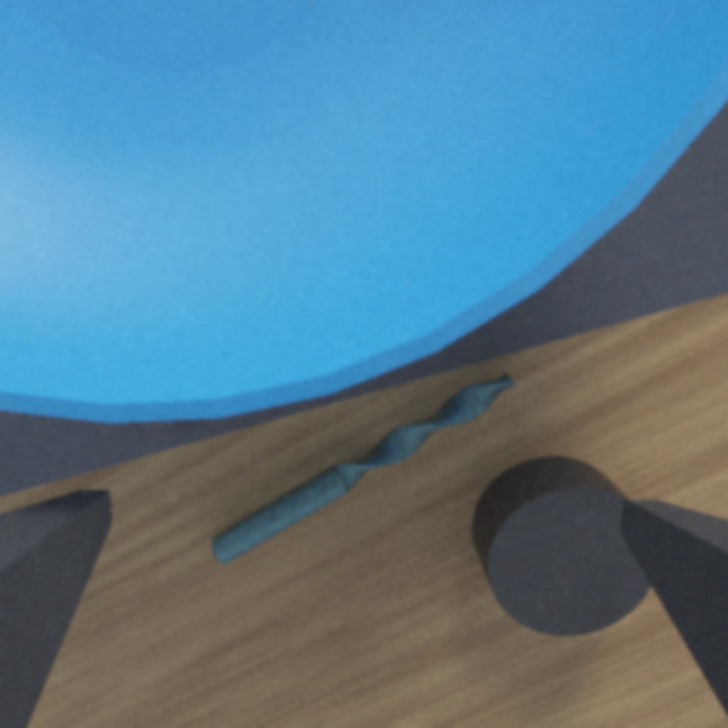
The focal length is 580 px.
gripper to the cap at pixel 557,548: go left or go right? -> Right, judging by the image.
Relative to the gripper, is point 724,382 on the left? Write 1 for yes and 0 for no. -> 0
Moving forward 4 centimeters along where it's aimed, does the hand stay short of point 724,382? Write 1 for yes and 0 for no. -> 0
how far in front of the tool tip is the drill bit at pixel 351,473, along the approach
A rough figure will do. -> 2 centimeters.
